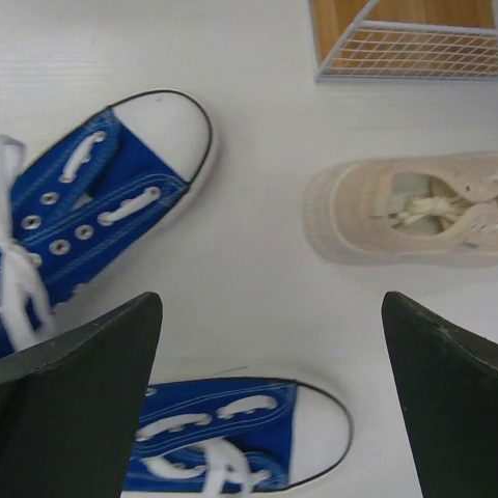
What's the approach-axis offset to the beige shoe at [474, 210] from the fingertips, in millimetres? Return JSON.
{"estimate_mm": 128}
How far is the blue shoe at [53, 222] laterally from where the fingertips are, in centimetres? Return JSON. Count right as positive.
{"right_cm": -12.6}
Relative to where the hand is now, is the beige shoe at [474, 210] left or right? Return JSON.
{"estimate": "right"}
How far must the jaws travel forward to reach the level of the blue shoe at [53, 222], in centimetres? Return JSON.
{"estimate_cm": 8.2}
